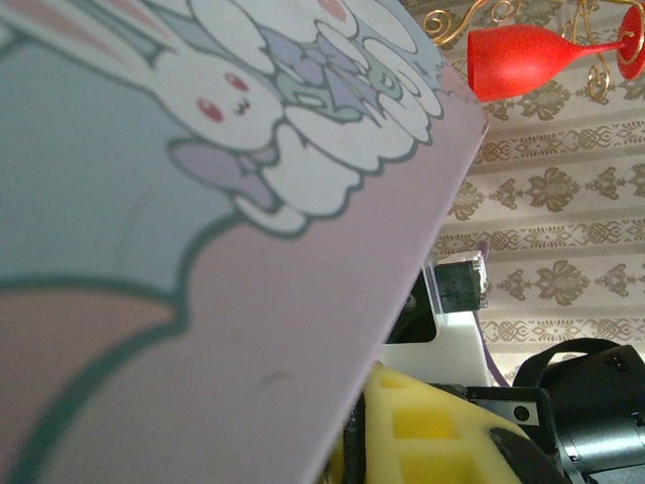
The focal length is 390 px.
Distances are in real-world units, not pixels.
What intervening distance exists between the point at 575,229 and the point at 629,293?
0.376ft

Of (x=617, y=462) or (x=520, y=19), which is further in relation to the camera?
(x=520, y=19)

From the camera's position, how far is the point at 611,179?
1.855ft

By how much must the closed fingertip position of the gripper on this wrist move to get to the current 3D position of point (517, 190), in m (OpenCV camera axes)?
(0.295, -0.116, 0.511)

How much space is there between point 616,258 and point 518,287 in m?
0.138

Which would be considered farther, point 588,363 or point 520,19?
point 520,19

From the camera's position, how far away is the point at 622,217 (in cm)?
56.0

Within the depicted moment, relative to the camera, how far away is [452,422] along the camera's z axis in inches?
2.64

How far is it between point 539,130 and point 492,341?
13.10 inches

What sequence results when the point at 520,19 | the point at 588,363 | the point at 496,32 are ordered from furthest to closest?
the point at 520,19, the point at 496,32, the point at 588,363

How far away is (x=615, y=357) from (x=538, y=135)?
1.562 ft

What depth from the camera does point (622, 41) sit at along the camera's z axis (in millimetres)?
426

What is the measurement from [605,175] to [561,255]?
13.0cm

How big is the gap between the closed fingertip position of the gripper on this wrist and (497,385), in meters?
0.134

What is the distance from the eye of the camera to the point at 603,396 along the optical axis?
0.201m

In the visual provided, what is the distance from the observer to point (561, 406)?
20.8cm

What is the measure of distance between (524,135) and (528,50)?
20.6cm

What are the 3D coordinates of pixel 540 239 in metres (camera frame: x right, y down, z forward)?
(0.326, -0.005, 0.592)

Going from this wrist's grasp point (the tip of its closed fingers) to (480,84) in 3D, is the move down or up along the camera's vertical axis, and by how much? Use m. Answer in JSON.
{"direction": "up", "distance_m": 0.216}

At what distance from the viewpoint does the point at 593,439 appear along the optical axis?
0.646ft

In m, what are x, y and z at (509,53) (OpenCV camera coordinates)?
(0.201, -0.206, 0.425)

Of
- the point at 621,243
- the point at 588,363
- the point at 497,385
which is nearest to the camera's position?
the point at 497,385

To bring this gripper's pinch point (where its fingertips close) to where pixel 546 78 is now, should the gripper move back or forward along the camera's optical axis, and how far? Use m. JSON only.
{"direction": "forward", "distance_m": 0.345}

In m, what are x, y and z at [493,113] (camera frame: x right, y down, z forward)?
(0.265, -0.205, 0.618)

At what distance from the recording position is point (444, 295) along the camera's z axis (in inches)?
7.17

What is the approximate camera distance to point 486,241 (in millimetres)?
616
